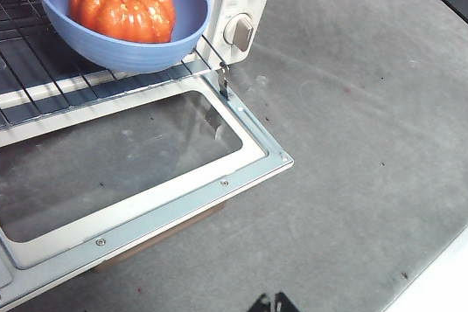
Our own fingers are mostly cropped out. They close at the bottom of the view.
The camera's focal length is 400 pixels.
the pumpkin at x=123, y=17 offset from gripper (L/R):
left by 128 mm
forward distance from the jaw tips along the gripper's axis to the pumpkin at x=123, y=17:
271 mm
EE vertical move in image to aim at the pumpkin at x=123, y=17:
up
